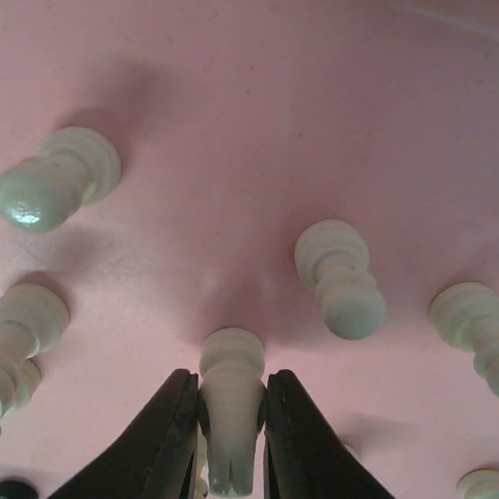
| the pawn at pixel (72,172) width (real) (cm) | 1.1 |
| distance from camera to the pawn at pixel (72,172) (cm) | 7.1 |
